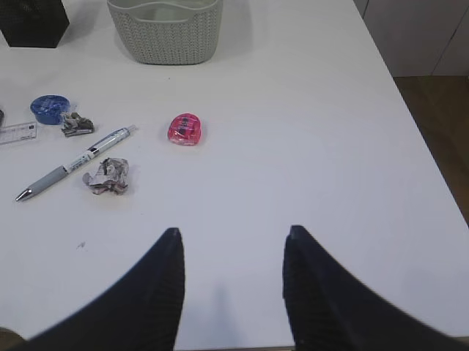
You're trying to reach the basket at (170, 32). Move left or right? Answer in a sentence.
Aligning the TCP with the basket at (170, 32) requires a shift to the left.
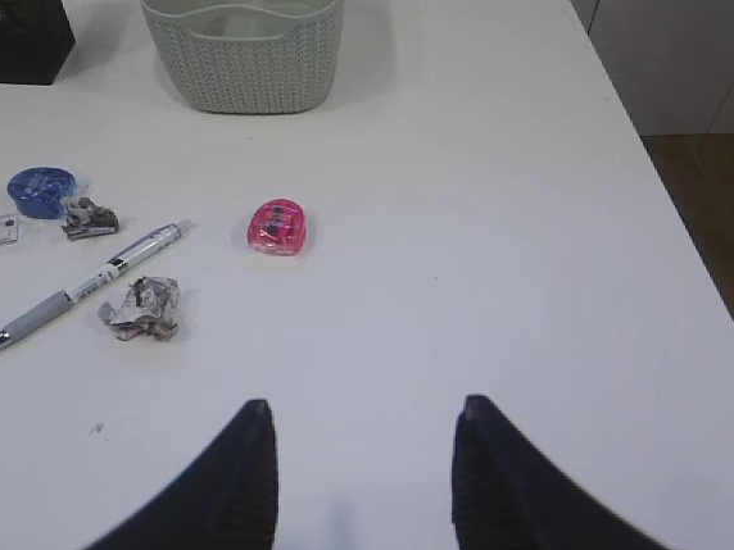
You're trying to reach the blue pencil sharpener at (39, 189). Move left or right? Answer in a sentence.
Aligning the TCP with the blue pencil sharpener at (39, 189) requires a shift to the left.
